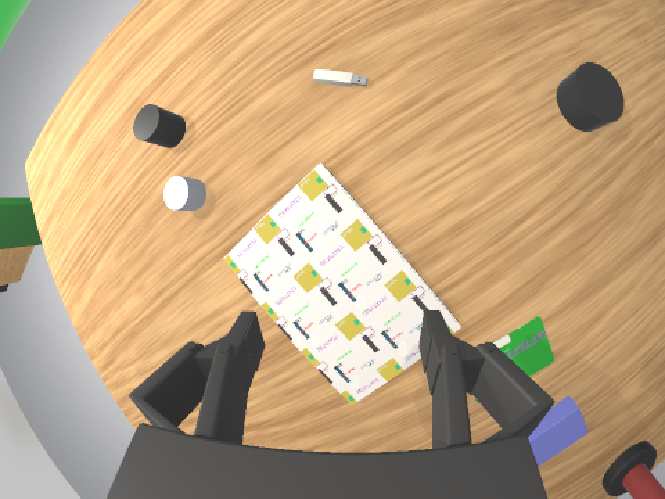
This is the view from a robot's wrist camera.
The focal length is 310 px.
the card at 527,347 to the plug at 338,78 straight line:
0.288 metres
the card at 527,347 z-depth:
0.232 metres
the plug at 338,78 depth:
0.235 metres
